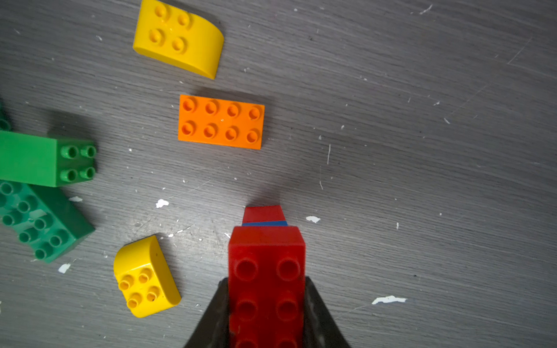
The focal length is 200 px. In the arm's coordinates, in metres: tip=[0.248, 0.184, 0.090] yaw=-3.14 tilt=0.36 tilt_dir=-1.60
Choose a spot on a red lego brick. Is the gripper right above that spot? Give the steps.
Red lego brick: at (265, 250)
Where the gripper would land: (269, 286)
Error right in the image ≈ -0.002 m
Error up in the image ≈ 0.027 m
Image right, in the arm's axes = (cos(yaw), sin(yaw)) = (cos(-3.14), sin(-3.14)) = (-1.000, -0.002)
Image up, in the arm's axes = (-sin(yaw), cos(yaw)) = (0.002, -1.000)
Move = error right · image right + error up · image up = -0.002 · (-1.000, -0.002) + 0.027 · (0.002, -1.000) = (0.002, -0.027) m
Goal = tip + move = (0.248, 0.184) + (0.002, -0.027) = (0.250, 0.157) m
Length of the move = √(0.002² + (-0.027)²) = 0.027 m
Lined up (within 0.02 m)? 0.027 ≥ 0.02, so no
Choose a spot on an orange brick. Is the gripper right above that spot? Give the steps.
Orange brick: at (215, 121)
Where the gripper would land: (269, 286)
Error right in the image ≈ -0.039 m
Error up in the image ≈ 0.082 m
Image right, in the arm's axes = (cos(yaw), sin(yaw)) = (cos(-3.14), sin(-3.14)) = (-1.000, -0.002)
Image up, in the arm's axes = (-sin(yaw), cos(yaw)) = (0.002, -1.000)
Move = error right · image right + error up · image up = -0.039 · (-1.000, -0.002) + 0.082 · (0.002, -1.000) = (0.039, -0.082) m
Goal = tip + move = (0.248, 0.184) + (0.039, -0.082) = (0.287, 0.102) m
Length of the move = √(0.039² + (-0.082)²) = 0.091 m
Lined up (within 0.02 m)? 0.091 ≥ 0.02, so no
